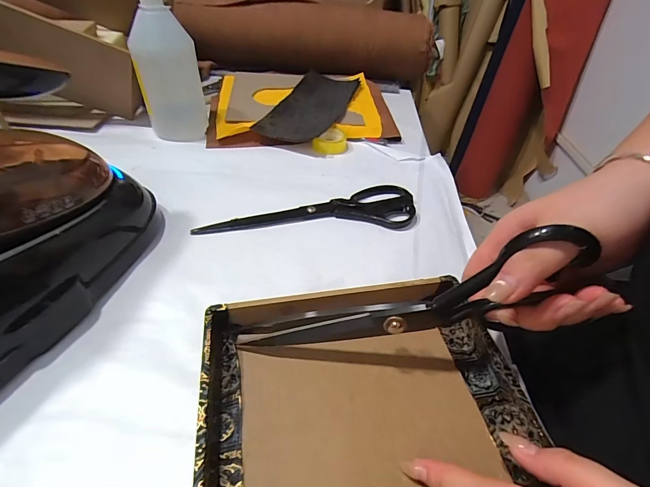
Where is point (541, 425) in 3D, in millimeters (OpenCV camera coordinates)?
(137, 114, 224)

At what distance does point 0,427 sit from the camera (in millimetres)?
246

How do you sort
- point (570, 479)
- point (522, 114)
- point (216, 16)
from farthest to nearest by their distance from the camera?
point (522, 114) > point (216, 16) > point (570, 479)

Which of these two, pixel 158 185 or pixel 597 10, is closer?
pixel 158 185

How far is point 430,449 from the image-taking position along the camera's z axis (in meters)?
0.24

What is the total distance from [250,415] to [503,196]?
5.487 ft

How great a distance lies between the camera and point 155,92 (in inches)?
19.40

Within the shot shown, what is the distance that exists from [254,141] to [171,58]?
143 millimetres

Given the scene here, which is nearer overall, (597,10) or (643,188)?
(643,188)

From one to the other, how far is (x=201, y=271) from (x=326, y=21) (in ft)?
1.72

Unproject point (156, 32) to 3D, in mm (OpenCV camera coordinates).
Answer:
(-204, -257, 444)

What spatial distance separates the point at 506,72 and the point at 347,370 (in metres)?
1.49

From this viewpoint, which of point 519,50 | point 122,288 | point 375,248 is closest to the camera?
point 122,288

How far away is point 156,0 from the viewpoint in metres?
0.42

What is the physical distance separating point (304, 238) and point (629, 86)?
4.902 feet

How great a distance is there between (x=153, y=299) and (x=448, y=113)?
182.7 centimetres

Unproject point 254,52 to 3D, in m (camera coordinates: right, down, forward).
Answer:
(-0.133, -0.367, 0.689)

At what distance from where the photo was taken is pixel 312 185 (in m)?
0.45

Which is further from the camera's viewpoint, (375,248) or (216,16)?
(216,16)

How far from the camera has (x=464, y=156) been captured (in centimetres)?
163.2

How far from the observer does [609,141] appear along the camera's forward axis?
4.310 ft

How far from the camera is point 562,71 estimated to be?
116.0cm

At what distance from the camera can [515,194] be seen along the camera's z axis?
1615 mm
